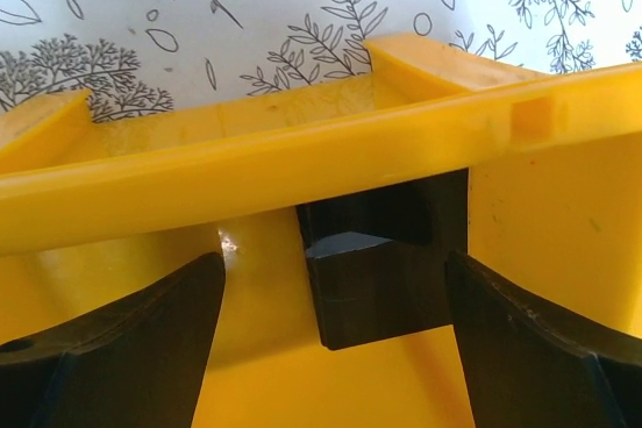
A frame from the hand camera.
**Question:** If a hand at the photo's centre retreats from the yellow plastic bin @ x=85, y=209, does it go left or right?
**Answer:** Right

**Question:** If this photo were flipped horizontally, which side would the fern-printed table cover @ x=163, y=14 be on, right or left?
**Answer:** Right

